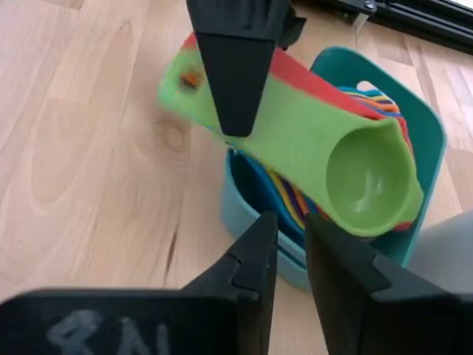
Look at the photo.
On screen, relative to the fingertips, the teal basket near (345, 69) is higher.
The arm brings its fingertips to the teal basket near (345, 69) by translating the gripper 5.2 centimetres to the right, 4.8 centimetres up and 14.4 centimetres forward.
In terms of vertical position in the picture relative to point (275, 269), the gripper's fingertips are further up.
